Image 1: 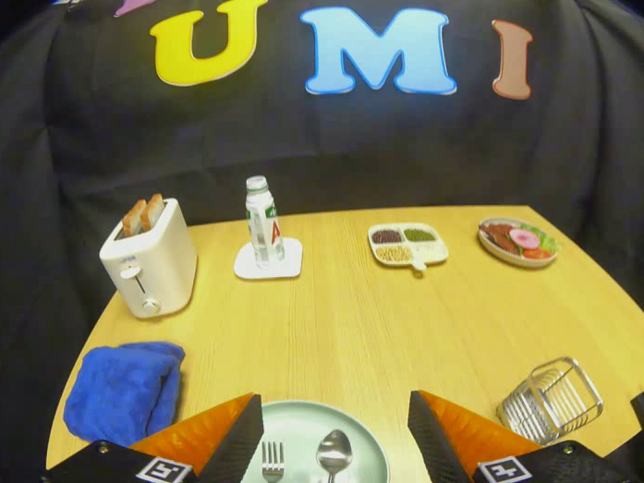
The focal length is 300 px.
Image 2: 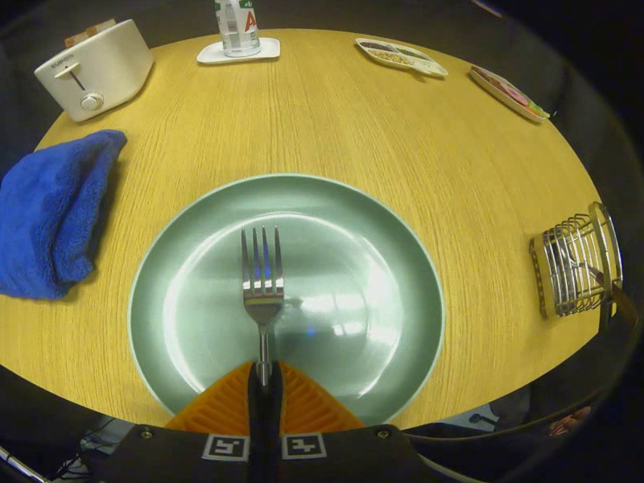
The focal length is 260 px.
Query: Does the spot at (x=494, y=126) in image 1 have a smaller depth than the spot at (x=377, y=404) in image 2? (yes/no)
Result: No
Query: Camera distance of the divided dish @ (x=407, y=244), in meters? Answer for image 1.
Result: 0.607
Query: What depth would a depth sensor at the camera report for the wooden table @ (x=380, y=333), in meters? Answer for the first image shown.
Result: 0.413
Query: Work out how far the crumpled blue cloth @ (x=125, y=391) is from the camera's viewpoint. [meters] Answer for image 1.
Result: 0.237
